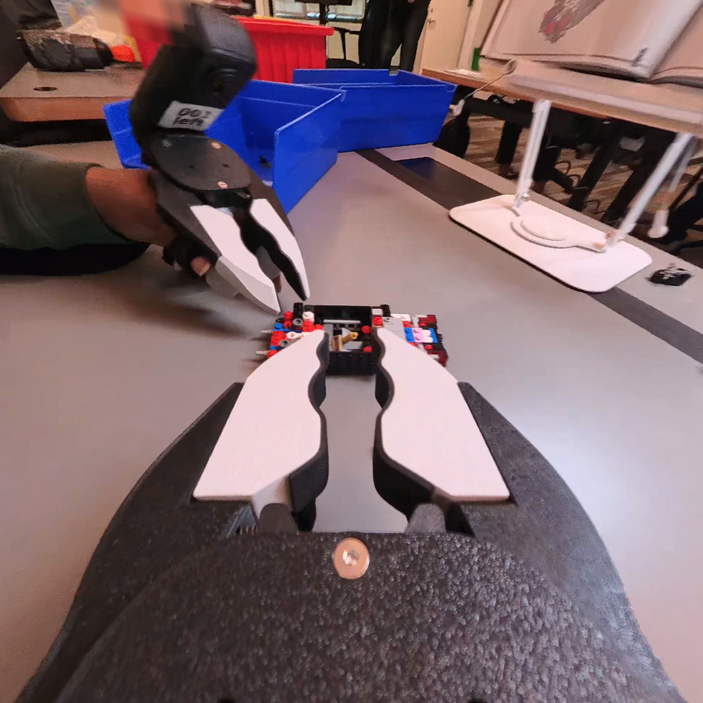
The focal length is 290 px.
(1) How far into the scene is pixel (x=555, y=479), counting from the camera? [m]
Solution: about 0.066 m
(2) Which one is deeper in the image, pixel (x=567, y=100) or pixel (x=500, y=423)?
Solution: pixel (x=567, y=100)
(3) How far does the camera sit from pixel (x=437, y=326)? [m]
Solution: about 0.275 m
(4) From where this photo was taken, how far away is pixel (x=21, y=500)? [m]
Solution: about 0.161 m
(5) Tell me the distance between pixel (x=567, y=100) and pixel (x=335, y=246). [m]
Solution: about 0.274 m
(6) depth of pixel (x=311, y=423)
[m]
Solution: about 0.080 m
